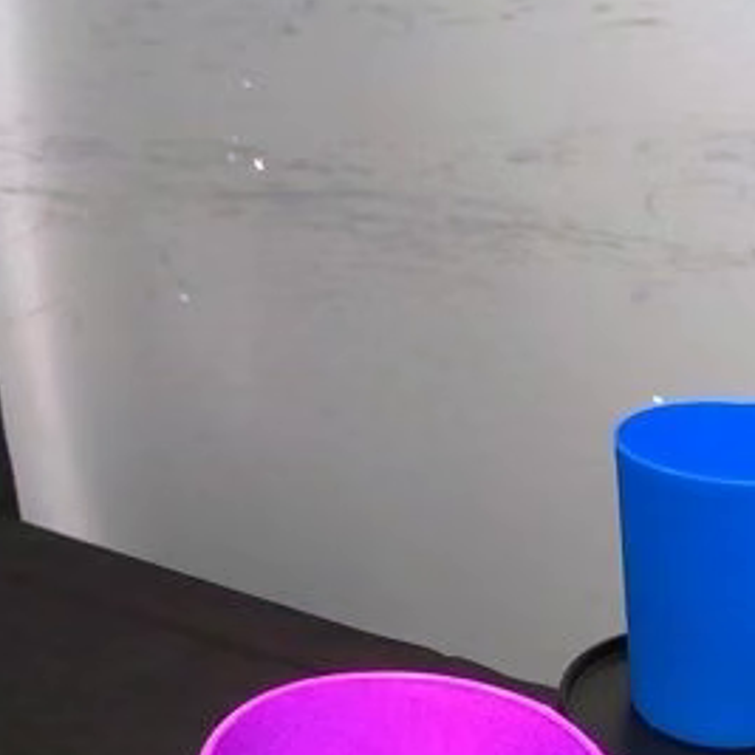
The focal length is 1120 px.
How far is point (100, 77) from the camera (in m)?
0.918
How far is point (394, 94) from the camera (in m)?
0.768
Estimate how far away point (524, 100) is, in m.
0.715
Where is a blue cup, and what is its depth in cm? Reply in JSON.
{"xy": [739, 493], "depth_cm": 26.1}
